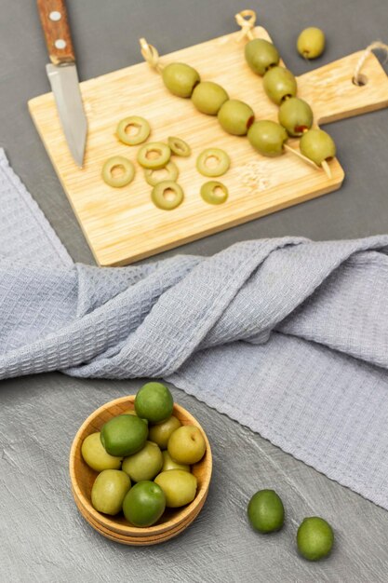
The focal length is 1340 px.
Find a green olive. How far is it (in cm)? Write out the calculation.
Position in the image: (314, 538)
Endpoints: (314, 560), (315, 516)
Apparent span = √((315 − 314)² + (560 − 516)²) = 44 px
Actual span ≈ 2.5 cm
Distance = focal length × actual span / apparent span = 1340 × 2.5 / 44 = 76.1 cm
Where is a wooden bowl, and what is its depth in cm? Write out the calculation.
Position in the image: (119, 521)
Endpoints: (76, 434), (182, 529)
Apparent span = √((182 − 76)² + (529 − 434)²) = 142 px
Actual span ≈ 8.1 cm
Distance = focal length × actual span / apparent span = 1340 × 8.1 / 142 = 76.4 cm
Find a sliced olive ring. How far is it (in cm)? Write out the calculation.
Position in the image: (156, 180)
Endpoints: (145, 178), (178, 169)
Apparent span = √((178 − 145)² + (178 − 169)²) = 34 px
Actual span ≈ 2.2 cm
Distance = focal length × actual span / apparent span = 1340 × 2.2 / 34 = 86.7 cm
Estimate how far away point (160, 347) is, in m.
0.812
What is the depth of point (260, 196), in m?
0.885
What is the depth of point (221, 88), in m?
0.906
